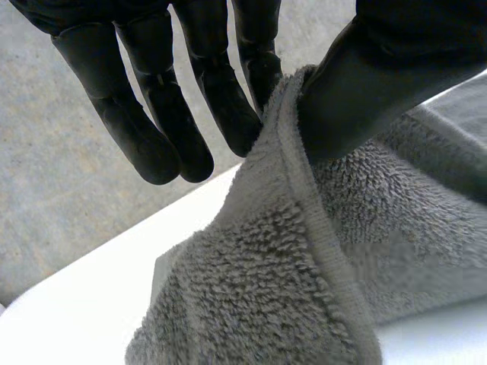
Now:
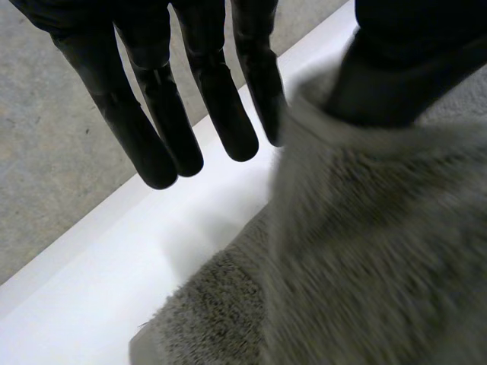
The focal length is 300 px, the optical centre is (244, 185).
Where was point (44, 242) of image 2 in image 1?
[100, 241]
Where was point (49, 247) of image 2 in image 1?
[103, 246]
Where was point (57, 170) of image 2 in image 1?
[122, 186]
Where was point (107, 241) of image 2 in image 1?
[152, 254]
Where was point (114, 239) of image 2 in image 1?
[158, 254]
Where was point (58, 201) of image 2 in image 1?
[117, 211]
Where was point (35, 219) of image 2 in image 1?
[97, 221]
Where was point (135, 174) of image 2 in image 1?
[180, 199]
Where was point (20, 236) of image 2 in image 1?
[84, 233]
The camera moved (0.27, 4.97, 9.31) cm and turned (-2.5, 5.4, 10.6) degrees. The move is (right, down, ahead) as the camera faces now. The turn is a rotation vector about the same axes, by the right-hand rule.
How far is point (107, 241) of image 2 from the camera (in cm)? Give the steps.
In image 1: (152, 254)
Lens distortion: small
With the camera's turn undone = (152, 254) rotated by (2.5, -5.4, -10.6) degrees = (135, 261)
Parallax in x = 135 - 107 = 28 px
Pixels from centre = 135 - 244 = -109 px
Depth = (focal length * move right - pixels from centre * move ahead) / parallax = (300 * 0.27 - (-109) * 9.31) / 28 = (81 - (-1014.79)) / 28 = 1095.79 / 28 = 39.1 cm
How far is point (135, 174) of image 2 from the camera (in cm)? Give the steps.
In image 1: (180, 199)
Lens distortion: small
With the camera's turn undone = (180, 199) rotated by (2.5, -5.4, -10.6) degrees = (153, 201)
Parallax in y = 201 - 174 = 27 px
Pixels from centre = 201 - 185 = 16 px
Depth = (focal length * move down - pixels from centre * move ahead) / parallax = (300 * 4.97 - 16 * 9.31) / 27 = (1491 - 148.96) / 27 = 1342.04 / 27 = 49.7 cm
